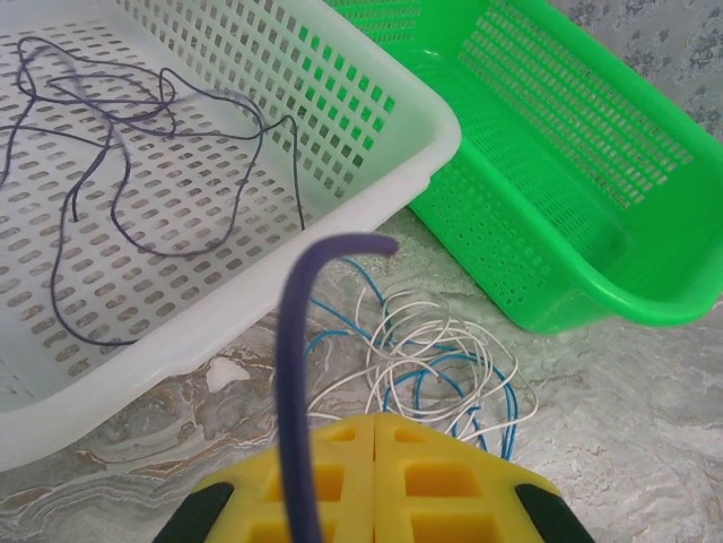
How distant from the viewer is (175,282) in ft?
0.81

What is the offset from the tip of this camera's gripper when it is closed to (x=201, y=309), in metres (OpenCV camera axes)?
(-0.054, -0.023, 0.047)

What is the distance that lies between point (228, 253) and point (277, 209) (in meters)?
0.05

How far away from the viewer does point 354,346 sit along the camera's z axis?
0.27 meters

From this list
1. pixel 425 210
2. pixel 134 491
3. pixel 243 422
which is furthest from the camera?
pixel 425 210

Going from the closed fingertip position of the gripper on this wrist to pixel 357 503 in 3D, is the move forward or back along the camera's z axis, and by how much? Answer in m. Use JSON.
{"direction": "back", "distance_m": 0.034}

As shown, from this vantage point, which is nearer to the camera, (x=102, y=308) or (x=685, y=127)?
(x=102, y=308)

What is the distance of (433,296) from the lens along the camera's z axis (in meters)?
0.31

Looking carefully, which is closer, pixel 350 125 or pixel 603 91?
pixel 350 125

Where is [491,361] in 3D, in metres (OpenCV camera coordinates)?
(0.077, 0.055, 0.273)

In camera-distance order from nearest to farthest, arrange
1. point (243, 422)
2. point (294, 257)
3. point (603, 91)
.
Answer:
1. point (294, 257)
2. point (243, 422)
3. point (603, 91)

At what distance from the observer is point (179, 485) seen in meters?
0.20

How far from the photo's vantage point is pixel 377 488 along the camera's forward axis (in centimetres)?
6.2

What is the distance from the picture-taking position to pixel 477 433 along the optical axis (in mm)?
261

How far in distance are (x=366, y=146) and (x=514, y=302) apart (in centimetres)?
14.2

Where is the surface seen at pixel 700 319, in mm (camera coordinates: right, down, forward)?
(301, 43, 395)

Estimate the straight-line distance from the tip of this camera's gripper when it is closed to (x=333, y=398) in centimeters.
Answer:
16.0

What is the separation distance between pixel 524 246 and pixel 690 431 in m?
0.20

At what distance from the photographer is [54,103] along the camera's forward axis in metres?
0.29

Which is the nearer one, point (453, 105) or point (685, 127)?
point (685, 127)

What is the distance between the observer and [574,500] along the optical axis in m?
0.26

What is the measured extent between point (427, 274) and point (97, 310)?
0.21 m

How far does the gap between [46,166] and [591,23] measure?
0.71m

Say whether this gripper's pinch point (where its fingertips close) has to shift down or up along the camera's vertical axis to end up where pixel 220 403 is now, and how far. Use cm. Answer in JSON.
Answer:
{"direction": "down", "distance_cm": 3.2}

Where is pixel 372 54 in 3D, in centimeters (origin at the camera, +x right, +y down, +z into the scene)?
(0.3, -12.7, 25.8)

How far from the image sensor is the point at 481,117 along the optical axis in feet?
1.48
